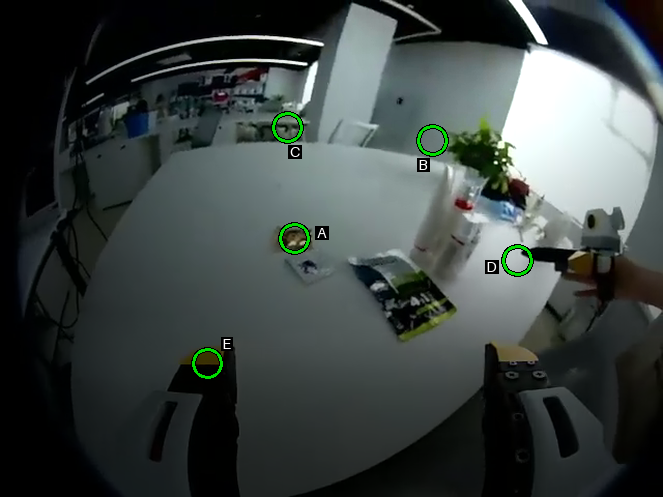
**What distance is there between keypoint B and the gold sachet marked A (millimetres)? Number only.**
2768

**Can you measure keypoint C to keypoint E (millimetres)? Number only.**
4322

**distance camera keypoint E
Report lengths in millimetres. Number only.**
74

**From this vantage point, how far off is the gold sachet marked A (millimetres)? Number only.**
366

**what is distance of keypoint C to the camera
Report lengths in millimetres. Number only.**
3474

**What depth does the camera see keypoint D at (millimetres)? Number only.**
506

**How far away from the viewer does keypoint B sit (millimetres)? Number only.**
2437

